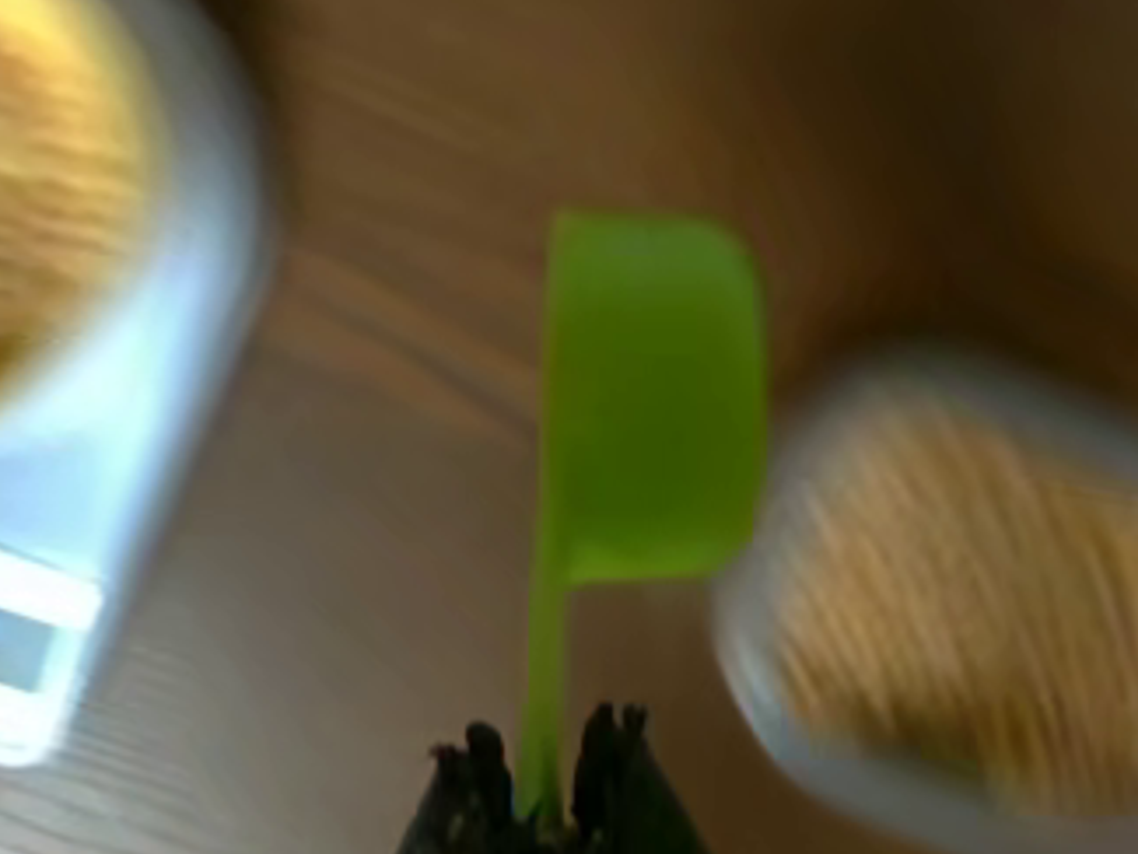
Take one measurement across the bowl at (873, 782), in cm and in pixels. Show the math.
True span: about 13.0 cm
Edges: (926, 844), (1106, 403)
Span in the image = sqrt((1106 - 926)^2 + (844 - 403)^2) = 476 px
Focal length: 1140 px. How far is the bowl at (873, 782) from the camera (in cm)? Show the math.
Distance from the camera = focal length * true span / span in the image = 1140 * 13.0 / 476 = 31.1 cm
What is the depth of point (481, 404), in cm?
35.0
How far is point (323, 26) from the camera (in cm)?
33.1
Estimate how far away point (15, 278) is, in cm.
27.9
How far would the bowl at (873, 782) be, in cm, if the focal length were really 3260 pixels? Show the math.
Distance from the camera = focal length * true span / span in the image = 3260 * 13.0 / 476 = 89.0 cm
